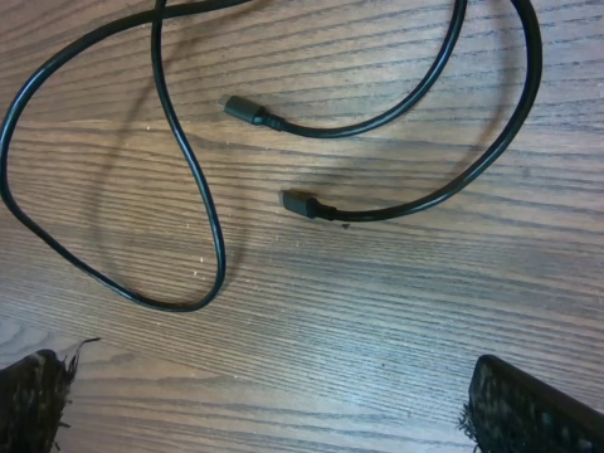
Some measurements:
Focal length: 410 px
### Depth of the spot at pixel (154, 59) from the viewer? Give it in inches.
Roughly 9.1 in.

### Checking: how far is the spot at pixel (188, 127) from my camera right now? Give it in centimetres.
23.8 cm.

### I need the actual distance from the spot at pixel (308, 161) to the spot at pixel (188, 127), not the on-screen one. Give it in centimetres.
It comes to 7.7 cm.

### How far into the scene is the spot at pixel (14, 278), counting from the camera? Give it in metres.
Approximately 0.312 m.

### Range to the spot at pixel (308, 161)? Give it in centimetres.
The depth is 22.1 cm.

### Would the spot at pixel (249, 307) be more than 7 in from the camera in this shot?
Yes.

